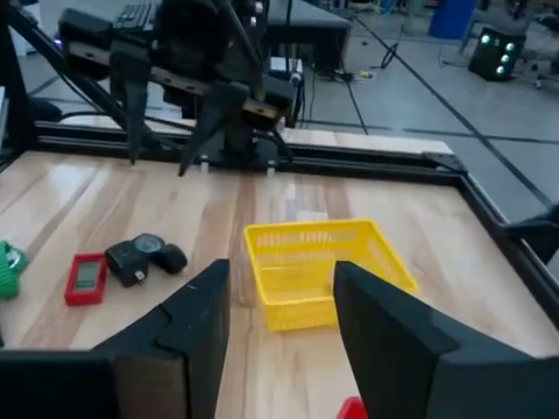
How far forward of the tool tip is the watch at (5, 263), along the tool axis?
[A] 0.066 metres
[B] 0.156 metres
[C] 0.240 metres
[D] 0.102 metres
[C]
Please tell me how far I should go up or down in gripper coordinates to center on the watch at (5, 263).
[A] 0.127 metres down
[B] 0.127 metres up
[A]
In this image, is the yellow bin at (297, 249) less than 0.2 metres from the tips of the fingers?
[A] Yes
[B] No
[B]
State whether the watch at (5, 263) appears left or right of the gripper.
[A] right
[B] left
[B]
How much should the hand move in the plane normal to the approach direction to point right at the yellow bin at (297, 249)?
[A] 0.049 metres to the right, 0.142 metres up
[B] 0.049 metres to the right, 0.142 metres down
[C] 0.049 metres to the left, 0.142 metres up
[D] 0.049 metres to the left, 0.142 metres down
[B]
